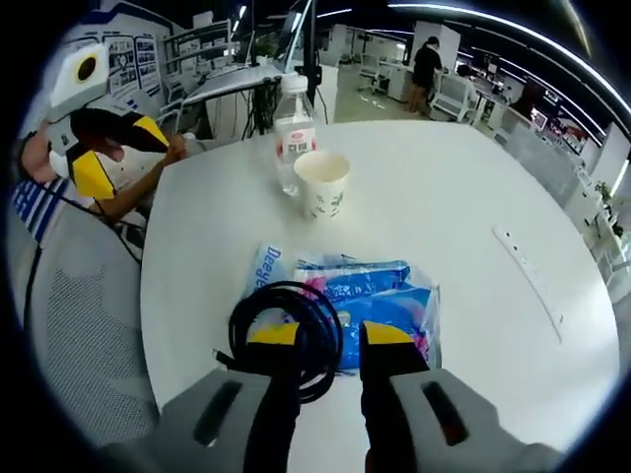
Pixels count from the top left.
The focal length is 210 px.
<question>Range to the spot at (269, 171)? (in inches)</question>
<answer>14.4in</answer>
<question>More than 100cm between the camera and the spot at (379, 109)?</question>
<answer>yes</answer>
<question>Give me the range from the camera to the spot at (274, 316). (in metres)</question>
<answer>0.198m</answer>
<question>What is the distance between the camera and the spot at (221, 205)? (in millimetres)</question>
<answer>306mm</answer>
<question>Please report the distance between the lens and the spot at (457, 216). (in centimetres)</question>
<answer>32.0cm</answer>
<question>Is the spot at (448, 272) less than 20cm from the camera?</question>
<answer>no</answer>
